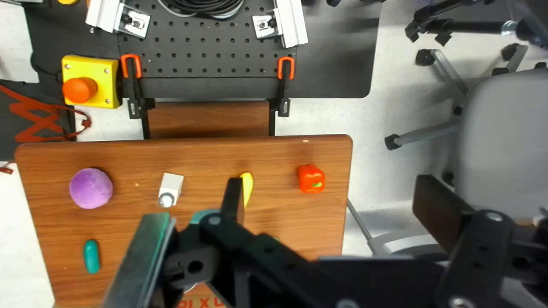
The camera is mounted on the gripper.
The photo places the salt shaker seen at (170, 188) at a depth of 52 cm.
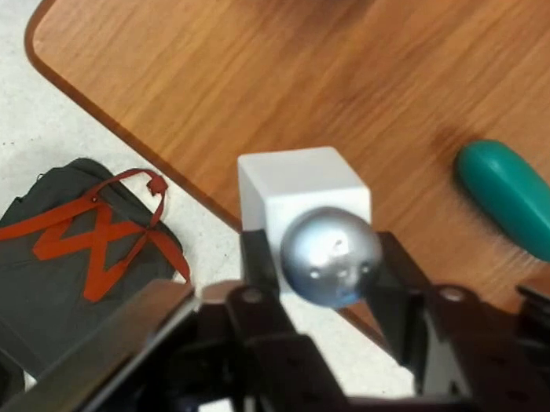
The photo places pixel (291, 169) at a depth of 18 cm.
